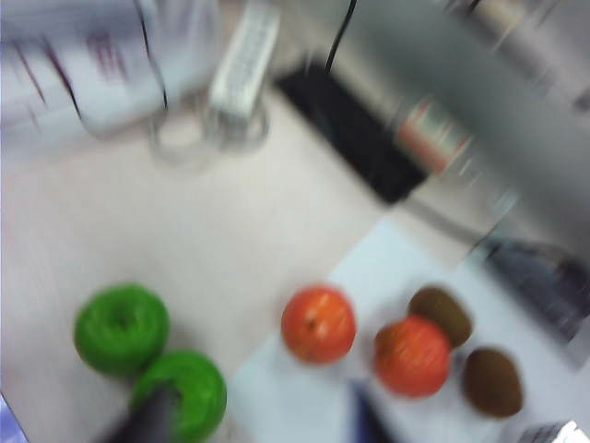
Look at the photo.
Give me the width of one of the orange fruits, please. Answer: 7.2 centimetres.
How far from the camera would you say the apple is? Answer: 33.1 centimetres.
